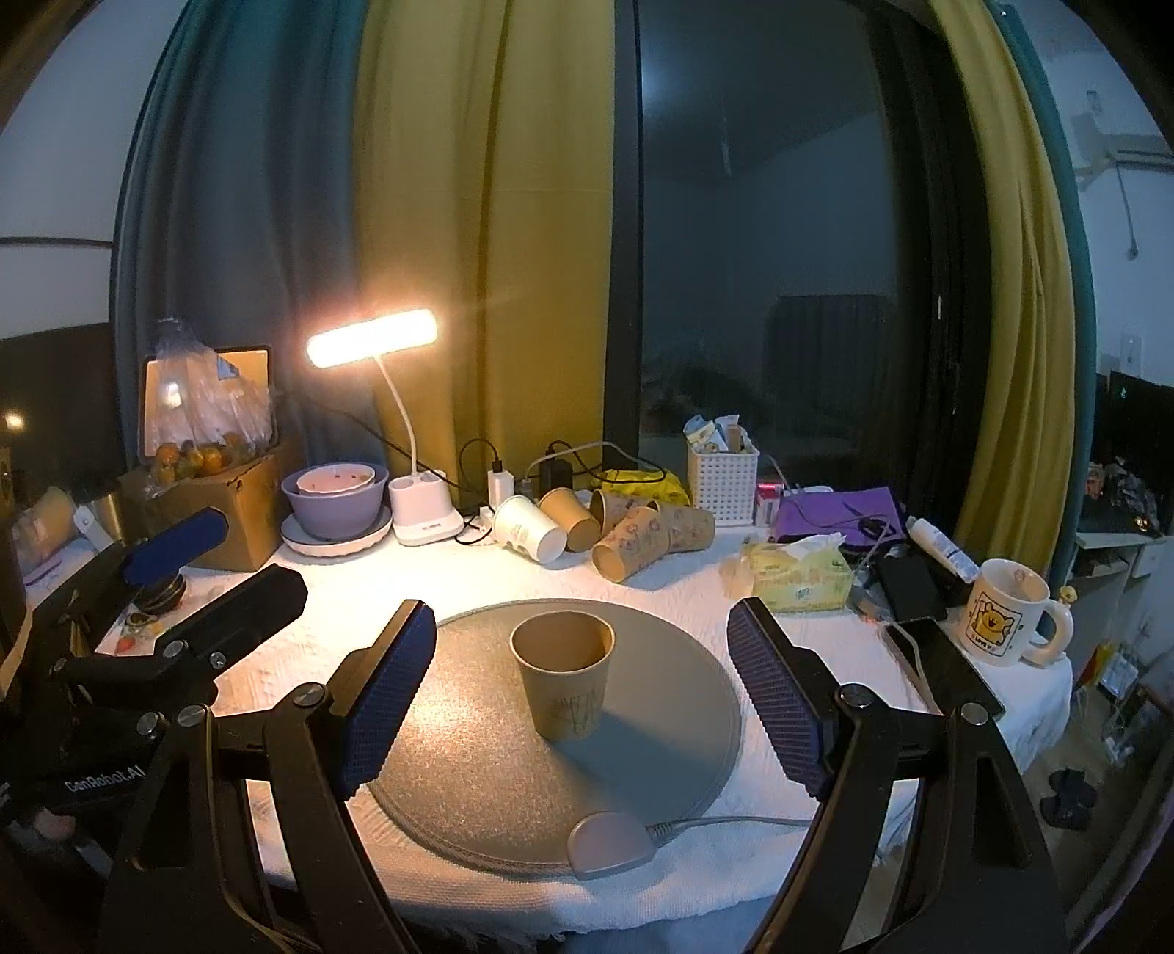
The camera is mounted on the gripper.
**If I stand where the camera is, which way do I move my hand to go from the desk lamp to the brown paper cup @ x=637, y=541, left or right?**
right

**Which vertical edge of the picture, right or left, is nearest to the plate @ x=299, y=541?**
left

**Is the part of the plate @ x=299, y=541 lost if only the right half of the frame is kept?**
yes

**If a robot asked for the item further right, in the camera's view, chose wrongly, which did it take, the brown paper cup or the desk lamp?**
the desk lamp

